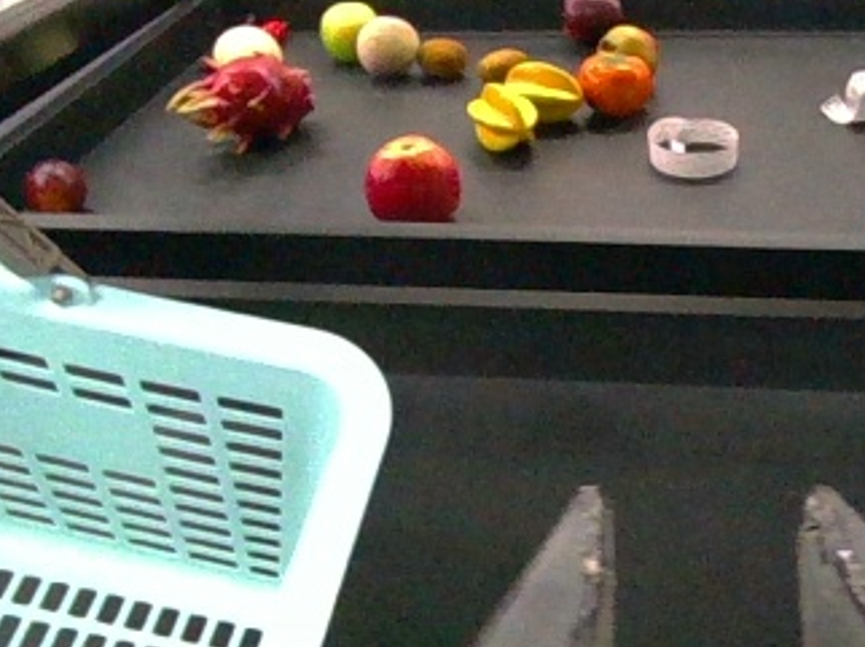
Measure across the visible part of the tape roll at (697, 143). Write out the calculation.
True size ≈ 9.6 cm
Edge pixels: (648, 148), (737, 148)
Size in the image = 737 − 648 = 89 px
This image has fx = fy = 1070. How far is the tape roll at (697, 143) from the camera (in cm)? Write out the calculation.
Distance = focal length × true size ÷ size in the image = 1070 × 9.6 ÷ 89 = 115.4 cm
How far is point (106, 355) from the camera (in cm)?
41.5
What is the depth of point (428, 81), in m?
1.400
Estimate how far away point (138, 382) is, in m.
0.423
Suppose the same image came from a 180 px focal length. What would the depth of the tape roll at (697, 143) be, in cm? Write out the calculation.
Distance = focal length × true size ÷ size in the image = 180 × 9.6 ÷ 89 = 19.4 cm
